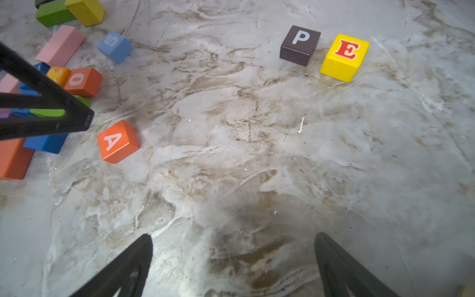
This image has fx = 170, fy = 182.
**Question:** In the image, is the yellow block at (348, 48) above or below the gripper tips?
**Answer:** above

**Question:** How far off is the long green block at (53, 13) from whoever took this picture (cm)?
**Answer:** 25.4 centimetres

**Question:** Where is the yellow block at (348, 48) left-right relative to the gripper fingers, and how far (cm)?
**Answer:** right: 10.1 centimetres

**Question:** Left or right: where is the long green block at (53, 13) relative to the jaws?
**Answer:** left

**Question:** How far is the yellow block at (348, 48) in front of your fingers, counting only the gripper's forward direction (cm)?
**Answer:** 10.7 centimetres

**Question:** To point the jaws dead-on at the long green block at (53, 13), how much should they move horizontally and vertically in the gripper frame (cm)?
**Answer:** left: 27.8 centimetres, up: 14.4 centimetres

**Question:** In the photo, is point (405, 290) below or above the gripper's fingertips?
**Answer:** below

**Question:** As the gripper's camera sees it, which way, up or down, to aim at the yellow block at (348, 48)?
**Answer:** up

